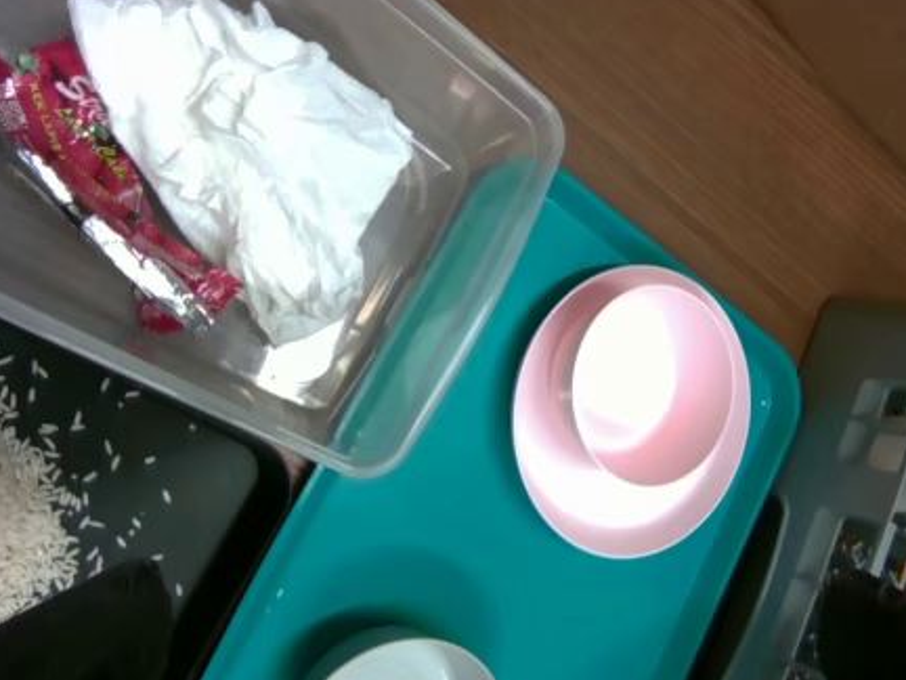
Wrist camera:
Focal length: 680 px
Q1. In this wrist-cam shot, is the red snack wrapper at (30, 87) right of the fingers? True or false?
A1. false

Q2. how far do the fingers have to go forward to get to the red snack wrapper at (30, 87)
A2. 0.22 meters along the approach axis.

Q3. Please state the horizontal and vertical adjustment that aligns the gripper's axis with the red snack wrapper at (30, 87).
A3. It's 0.19 meters to the left and 0.05 meters up.

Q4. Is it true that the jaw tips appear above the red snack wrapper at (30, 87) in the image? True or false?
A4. False.

